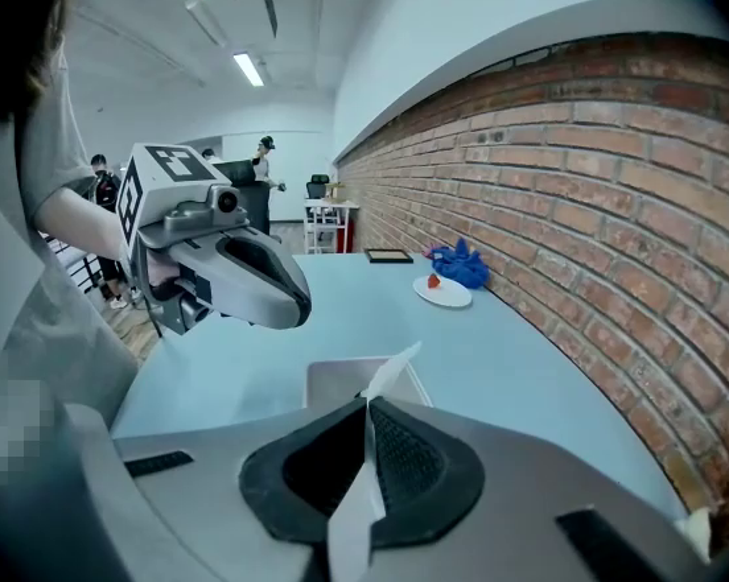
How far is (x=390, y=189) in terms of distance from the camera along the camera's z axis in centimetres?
126.3

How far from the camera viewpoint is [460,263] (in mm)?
551

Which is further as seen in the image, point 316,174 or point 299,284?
point 316,174

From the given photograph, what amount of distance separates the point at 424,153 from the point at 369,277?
724mm

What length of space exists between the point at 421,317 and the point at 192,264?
15.05 inches

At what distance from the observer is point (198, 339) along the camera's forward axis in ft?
0.95

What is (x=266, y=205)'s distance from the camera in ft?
4.12

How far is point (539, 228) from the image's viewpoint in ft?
1.21

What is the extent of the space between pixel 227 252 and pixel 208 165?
98 millimetres

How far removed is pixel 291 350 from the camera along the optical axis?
29.9 cm

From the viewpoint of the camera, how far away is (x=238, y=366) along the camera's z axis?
0.26 m

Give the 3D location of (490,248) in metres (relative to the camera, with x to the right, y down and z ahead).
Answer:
(0.373, -0.129, 0.528)

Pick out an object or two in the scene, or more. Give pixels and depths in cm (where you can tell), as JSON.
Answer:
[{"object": "tissue", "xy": [391, 368], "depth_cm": 11.7}, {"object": "box", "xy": [334, 384]}]

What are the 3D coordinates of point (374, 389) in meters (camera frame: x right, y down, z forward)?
(0.006, 0.058, 0.109)

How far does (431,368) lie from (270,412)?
0.23 metres

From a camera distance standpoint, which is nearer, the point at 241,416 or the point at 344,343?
the point at 241,416

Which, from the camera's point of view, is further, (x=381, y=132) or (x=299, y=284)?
(x=381, y=132)

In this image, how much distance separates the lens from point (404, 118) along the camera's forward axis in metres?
0.96
